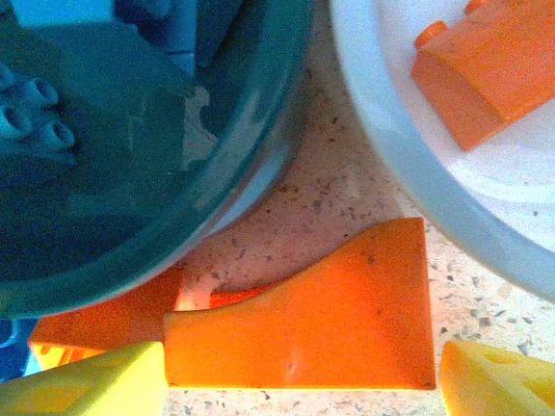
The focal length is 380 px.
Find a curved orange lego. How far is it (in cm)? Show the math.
Location: (315, 323)
Endpoints: (169, 314), (429, 303)
Span in pixels = sqrt((429 - 169)**2 + (314 - 303)**2) = 260 px
True span ~ 6.2 cm
Depth = focal length * true span / span in pixels = 380 * 6.2 / 260 = 9.1 cm
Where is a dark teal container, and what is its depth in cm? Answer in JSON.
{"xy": [228, 179], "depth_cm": 5.0}
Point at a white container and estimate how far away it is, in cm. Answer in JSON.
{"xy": [438, 190], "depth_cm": 5.0}
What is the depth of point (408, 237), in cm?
9.0
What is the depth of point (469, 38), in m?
0.087
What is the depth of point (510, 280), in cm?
4.9
